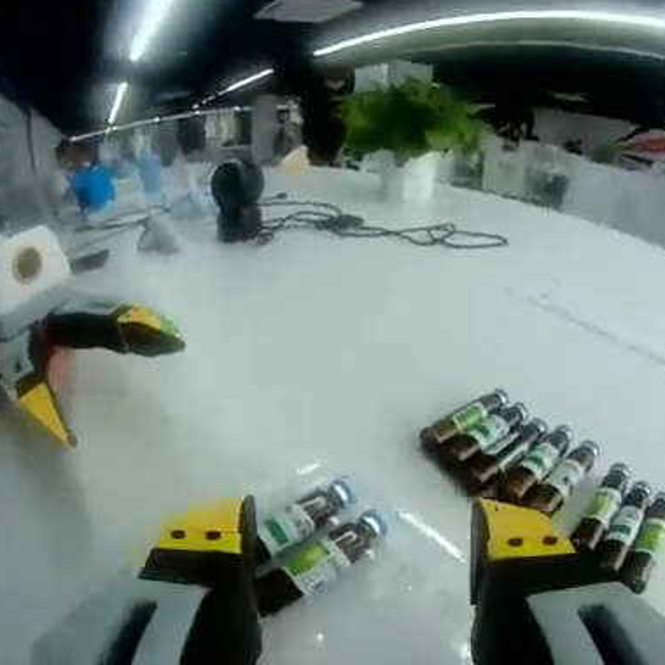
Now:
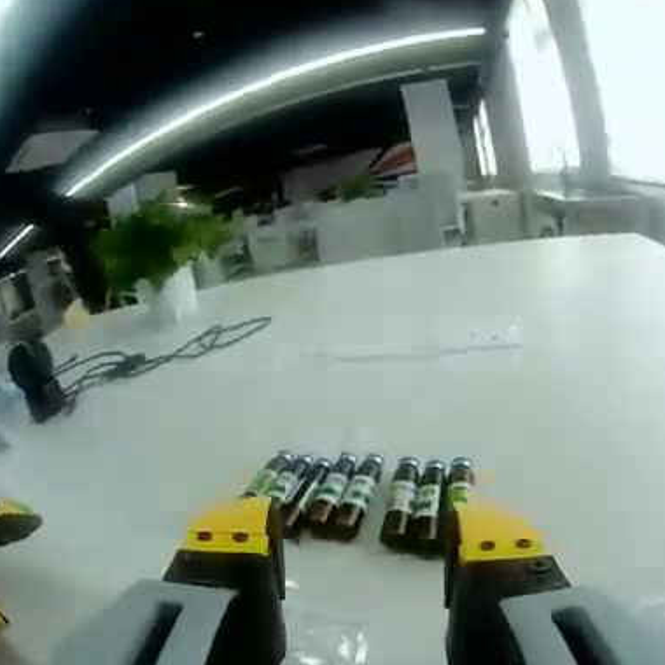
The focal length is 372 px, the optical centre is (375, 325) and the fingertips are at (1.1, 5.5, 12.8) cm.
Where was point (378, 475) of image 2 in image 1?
[589, 468]
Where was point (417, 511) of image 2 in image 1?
[612, 532]
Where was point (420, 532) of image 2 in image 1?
[606, 557]
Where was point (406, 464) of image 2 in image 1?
[618, 471]
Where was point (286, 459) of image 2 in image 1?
[501, 400]
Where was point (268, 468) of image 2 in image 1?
[480, 402]
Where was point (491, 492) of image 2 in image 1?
out of view
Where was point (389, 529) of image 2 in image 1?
[581, 537]
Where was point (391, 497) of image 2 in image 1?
[594, 503]
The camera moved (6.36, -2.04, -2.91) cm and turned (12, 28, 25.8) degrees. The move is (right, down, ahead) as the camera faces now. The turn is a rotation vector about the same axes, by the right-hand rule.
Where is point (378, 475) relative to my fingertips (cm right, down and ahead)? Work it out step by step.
Match in image 1: (589, 468)
Lens distortion: too large to triangulate
Depth ~ 24.4 cm
Right of the camera ~ 0.3 cm
Down from the camera ~ 10.4 cm
From the fingertips = (right, down, depth) - fingertips = (0.3, 10.4, 24.4) - (1.1, 5.5, 12.8) = (-0.8, 4.9, 11.6) cm
Would the fingertips close on that exact spot? no
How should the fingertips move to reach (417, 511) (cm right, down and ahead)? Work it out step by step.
Match in image 1: (612, 532)
Lens distortion: too large to triangulate
Depth ~ 20.1 cm
Right of the camera ~ 2.5 cm
Down from the camera ~ 11.1 cm
From the fingertips = (right, down, depth) - fingertips = (2.5, 11.1, 20.1) - (1.1, 5.5, 12.8) = (1.4, 5.6, 7.3) cm
Would the fingertips close on that exact spot? no
